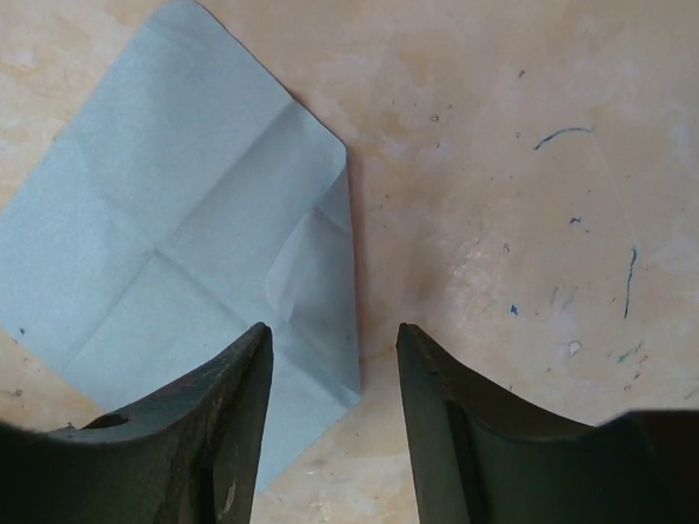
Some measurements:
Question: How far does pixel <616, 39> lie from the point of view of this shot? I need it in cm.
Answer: Pixel <616, 39> sits about 14 cm away.

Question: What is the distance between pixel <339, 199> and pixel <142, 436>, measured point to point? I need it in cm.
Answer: About 10 cm apart.

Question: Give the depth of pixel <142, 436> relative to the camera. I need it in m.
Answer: About 0.06 m from the camera.

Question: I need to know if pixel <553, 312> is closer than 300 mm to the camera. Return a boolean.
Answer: True

